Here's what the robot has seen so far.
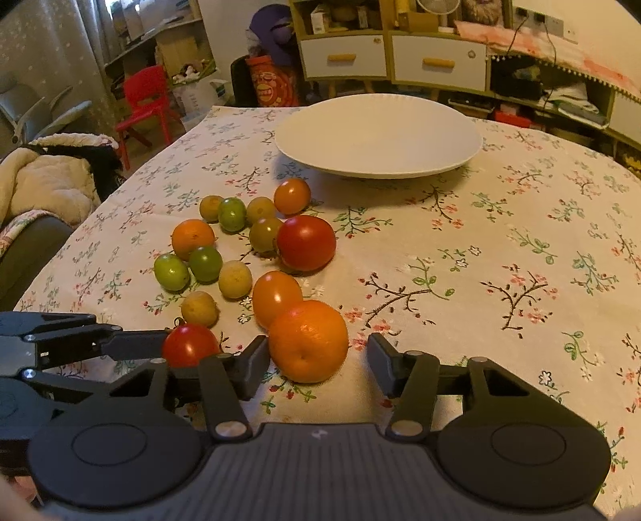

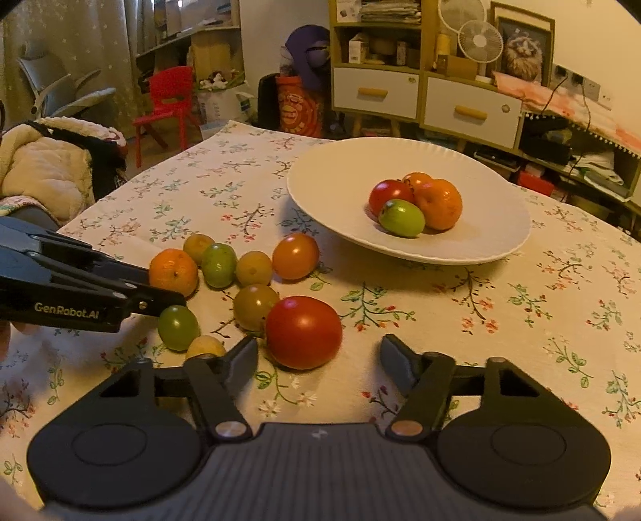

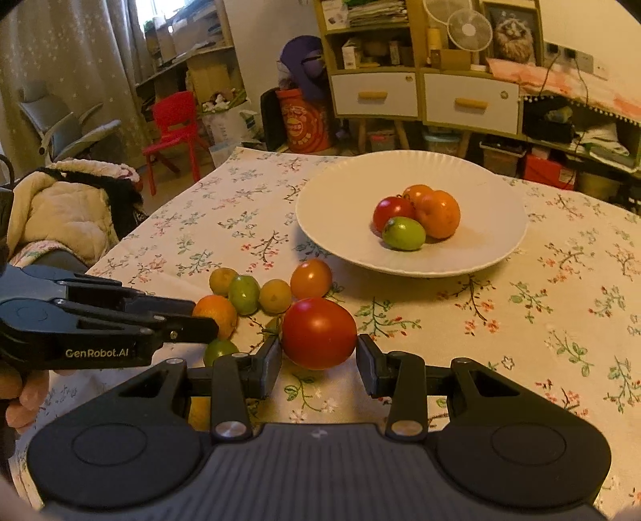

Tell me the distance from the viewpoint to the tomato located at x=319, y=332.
Roughly 13.1 cm
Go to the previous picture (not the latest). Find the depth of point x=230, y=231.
Roughly 25.9 cm
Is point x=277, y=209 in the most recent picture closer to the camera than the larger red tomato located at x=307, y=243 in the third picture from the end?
No
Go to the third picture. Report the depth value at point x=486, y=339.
Roughly 17.4 cm
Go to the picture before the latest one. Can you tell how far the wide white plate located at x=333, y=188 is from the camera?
Roughly 25.6 cm
